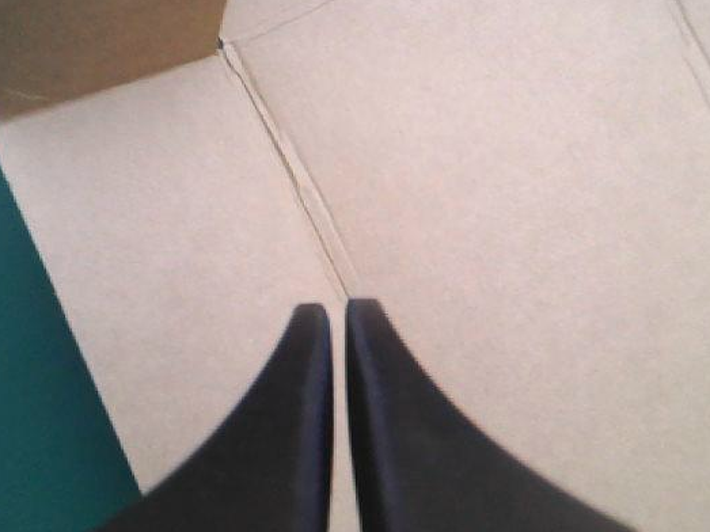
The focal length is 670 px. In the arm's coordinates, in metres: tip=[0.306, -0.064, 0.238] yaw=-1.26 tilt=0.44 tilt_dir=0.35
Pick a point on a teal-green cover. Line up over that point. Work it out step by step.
Teal-green cover: pixel (10, 447)
Where the gripper would land: (340, 278)
Offset right in the image ≈ -0.140 m
Offset up in the image ≈ -0.065 m
Image right, in the arm's axes = (cos(yaw), sin(yaw)) = (cos(-1.26), sin(-1.26)) = (0.306, -0.952)
Image up, in the arm's axes = (-sin(yaw), cos(yaw)) = (0.952, 0.306)
Move = offset right × image right + offset up × image up = -0.140 × (0.306, -0.952) + (-0.065) × (0.952, 0.306) = (-0.105, 0.113) m
Target = tip + move = (0.306, -0.064) + (-0.105, 0.113) = (0.201, 0.049) m
Length of the move = √((-0.105)² + 0.113²) = 0.154 m
Lined up before the move (within 0.02 m)? 0.154 ≥ 0.02, so no
